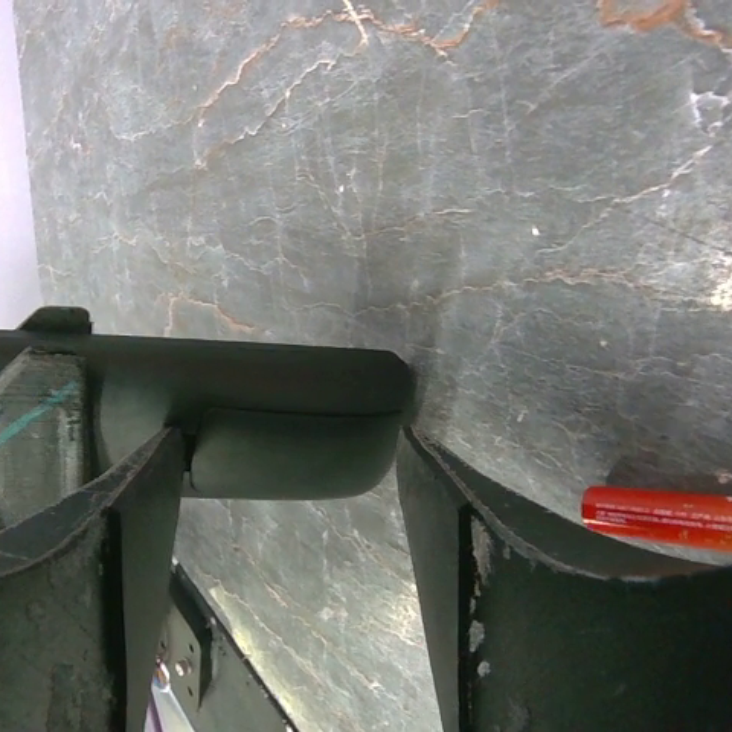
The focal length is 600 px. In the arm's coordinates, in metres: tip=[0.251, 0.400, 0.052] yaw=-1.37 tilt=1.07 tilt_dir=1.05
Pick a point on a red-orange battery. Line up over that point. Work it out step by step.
Red-orange battery: pixel (691, 519)
Spot straight below the gripper: (288, 439)
Offset right in the image ≈ 0.077 m
Offset up in the image ≈ 0.000 m
Image right, in the arm's axes = (cos(yaw), sin(yaw)) = (cos(-1.37), sin(-1.37)) = (0.199, -0.980)
Image up, in the arm's axes = (-sin(yaw), cos(yaw)) = (0.980, 0.199)
Move = offset right × image right + offset up × image up = 0.077 × (0.199, -0.980) + 0.000 × (0.980, 0.199) = (0.015, -0.075) m
Goal = tip + move = (0.251, 0.400) + (0.015, -0.075) = (0.266, 0.325) m
Distance to move = √(0.015² + (-0.075)²) = 0.076 m
Lined up before moving (within 0.02 m)? 0.076 ≥ 0.02, so no
